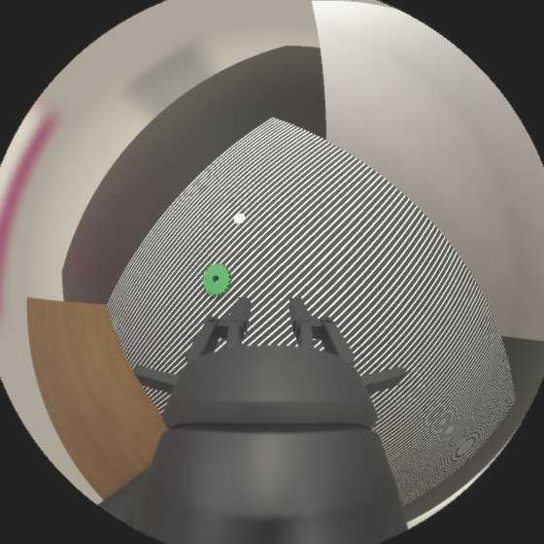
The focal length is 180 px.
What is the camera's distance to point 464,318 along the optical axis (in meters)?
0.195

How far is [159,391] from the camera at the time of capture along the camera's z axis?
1.040 ft

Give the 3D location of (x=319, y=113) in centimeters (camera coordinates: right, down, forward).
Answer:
(48.4, -163.2, 131.3)

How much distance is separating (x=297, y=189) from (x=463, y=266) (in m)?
0.368

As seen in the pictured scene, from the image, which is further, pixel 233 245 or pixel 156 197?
pixel 156 197

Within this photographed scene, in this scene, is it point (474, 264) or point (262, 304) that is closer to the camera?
point (262, 304)

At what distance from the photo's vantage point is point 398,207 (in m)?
0.260

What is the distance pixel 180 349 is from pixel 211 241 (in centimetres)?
23.1

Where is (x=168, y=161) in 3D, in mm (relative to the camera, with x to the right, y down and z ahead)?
(-1280, -1364, 1697)

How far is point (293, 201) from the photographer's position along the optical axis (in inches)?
12.11

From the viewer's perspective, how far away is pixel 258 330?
287 mm

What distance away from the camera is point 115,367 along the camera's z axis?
0.310 m

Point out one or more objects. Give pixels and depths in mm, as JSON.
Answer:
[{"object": "gear", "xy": [222, 280], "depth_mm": 304}, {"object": "coin", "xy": [239, 219], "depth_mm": 325}]

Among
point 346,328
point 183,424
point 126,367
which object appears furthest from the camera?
point 126,367

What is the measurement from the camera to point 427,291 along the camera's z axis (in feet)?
0.746

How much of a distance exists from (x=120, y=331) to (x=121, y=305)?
79mm

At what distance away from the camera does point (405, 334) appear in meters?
0.228

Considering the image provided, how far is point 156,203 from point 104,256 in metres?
1.251
